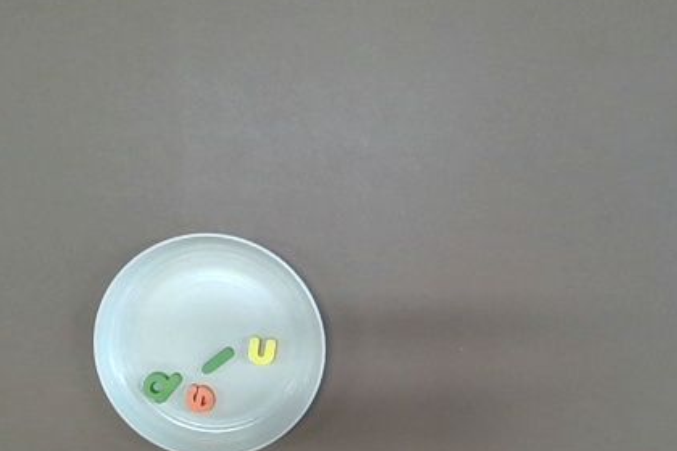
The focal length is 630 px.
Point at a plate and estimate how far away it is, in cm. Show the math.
Location: (208, 322)
Endpoints: (94, 346), (324, 346)
Apparent size = 324 − 94 = 230 px
Actual size ≈ 19.8 cm
Distance = focal length × actual size / apparent size = 630 × 19.8 / 230 = 54.2 cm
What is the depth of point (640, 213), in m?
0.538
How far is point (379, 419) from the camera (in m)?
0.569
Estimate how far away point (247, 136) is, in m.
0.530
